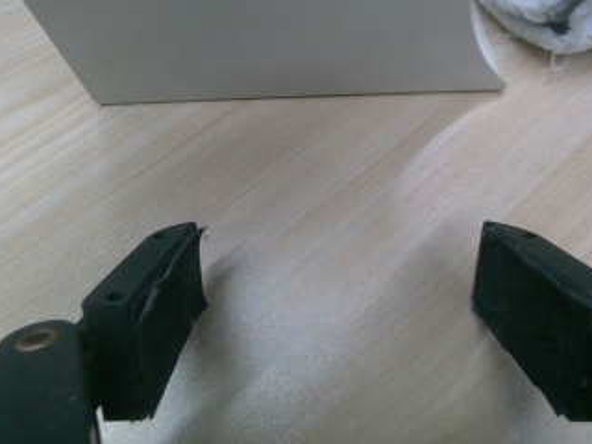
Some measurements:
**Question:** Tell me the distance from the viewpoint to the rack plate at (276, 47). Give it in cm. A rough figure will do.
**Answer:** Close to 12 cm.

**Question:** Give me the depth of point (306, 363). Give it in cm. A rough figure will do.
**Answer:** I'd say 10 cm.

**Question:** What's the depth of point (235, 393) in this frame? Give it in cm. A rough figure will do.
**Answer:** Estimated at 10 cm.

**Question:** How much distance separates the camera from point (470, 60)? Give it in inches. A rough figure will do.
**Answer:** I'd estimate 5 in.

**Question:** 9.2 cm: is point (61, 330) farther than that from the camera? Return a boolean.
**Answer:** false

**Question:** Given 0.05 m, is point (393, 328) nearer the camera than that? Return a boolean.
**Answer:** false

